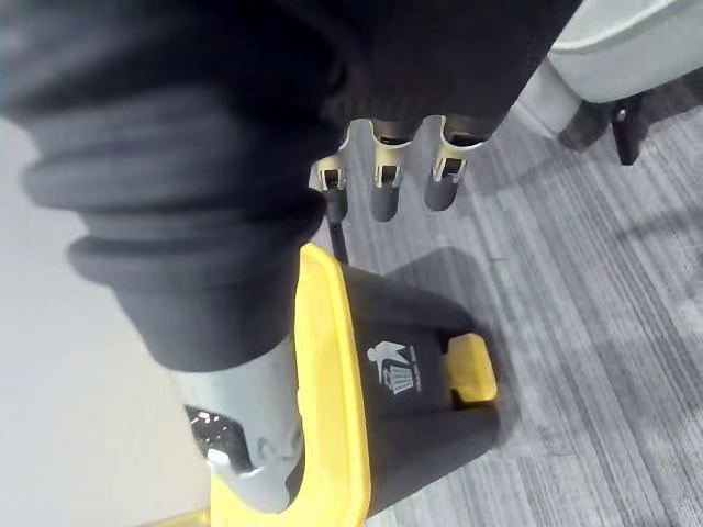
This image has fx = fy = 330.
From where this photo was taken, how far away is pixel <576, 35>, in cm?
I'd estimate 29.7 centimeters.
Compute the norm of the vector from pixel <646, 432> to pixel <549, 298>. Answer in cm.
It's about 23.4 centimeters.
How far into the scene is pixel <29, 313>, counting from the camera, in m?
Close to 0.482 meters.
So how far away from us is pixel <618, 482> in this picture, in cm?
Roughly 48.6 centimeters.
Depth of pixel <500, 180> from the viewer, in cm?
Somewhere near 70.3 centimeters.
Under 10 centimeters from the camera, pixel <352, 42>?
yes
